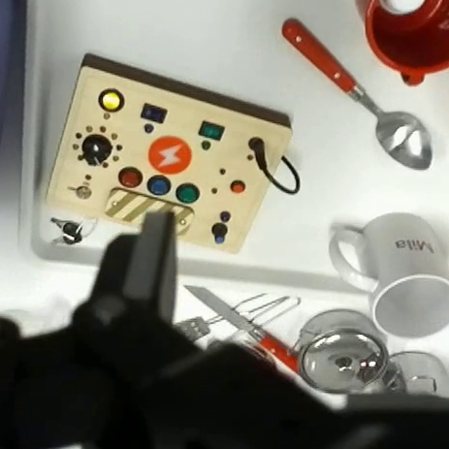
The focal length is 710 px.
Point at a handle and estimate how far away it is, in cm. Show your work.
Pixel: (298, 36)
Opposite edges: (284, 21), (352, 89)
Size in pixels = sqrt((352 - 284)^2 + (89 - 21)^2) = 96 px
True size ≈ 8.7 cm
Distance from the camera = focal length * true size / size in pixels = 710 * 8.7 / 96 = 64.3 cm
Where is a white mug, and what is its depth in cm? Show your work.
Pixel: (401, 272)
Opposite edges: (372, 220), (421, 337)
Size in pixels = sqrt((421 - 372)^2 + (337 - 220)^2) = 127 px
True size ≈ 12.0 cm
Distance from the camera = focal length * true size / size in pixels = 710 * 12.0 / 127 = 67.1 cm
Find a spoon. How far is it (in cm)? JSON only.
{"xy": [401, 133], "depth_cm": 65.9}
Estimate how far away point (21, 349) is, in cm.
10.7
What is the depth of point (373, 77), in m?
0.65
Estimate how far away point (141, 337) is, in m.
0.11
